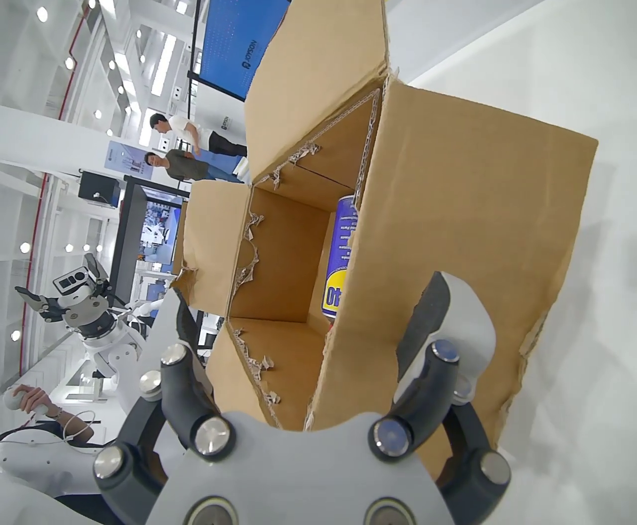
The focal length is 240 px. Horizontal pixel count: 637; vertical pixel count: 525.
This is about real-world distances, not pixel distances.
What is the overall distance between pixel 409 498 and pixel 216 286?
1.283ft

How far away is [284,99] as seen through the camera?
23.6 centimetres

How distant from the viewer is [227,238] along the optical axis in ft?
1.248

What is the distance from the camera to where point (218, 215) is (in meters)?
0.389

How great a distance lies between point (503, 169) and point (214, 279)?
390 mm

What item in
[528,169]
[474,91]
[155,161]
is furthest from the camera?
[155,161]

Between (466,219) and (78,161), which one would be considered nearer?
(466,219)

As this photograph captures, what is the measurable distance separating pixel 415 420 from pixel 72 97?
5774mm

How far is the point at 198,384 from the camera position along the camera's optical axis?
0.234 ft

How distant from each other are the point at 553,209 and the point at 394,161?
9.1 centimetres

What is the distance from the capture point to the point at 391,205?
0.125 metres

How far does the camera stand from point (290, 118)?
0.227 metres

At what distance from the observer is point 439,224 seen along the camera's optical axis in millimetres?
125

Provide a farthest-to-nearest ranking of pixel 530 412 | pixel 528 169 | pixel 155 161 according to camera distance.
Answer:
pixel 155 161 → pixel 530 412 → pixel 528 169

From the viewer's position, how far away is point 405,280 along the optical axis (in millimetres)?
129

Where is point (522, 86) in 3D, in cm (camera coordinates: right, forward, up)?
(19.5, 20.9, 16.1)

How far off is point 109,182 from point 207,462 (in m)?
4.285

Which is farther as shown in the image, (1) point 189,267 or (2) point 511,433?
(1) point 189,267

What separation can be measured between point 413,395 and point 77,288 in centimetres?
57.9

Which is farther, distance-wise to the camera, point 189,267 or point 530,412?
point 189,267

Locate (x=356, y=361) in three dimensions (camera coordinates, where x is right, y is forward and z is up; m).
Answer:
(0.022, 0.133, -0.058)

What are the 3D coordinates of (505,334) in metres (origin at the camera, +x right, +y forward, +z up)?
(0.110, 0.136, -0.045)

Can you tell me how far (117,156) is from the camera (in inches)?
122.60
